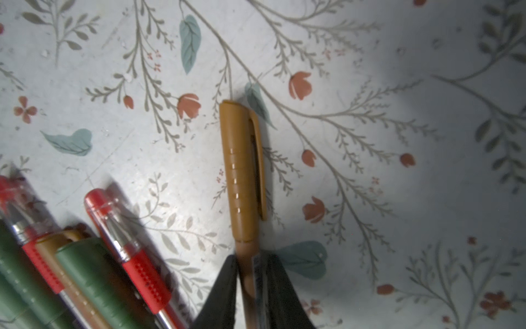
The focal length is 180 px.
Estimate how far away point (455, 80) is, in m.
0.078
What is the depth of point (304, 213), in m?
0.091
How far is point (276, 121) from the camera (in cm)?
8.6
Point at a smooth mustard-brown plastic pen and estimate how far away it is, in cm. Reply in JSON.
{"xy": [238, 119], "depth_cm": 7.8}
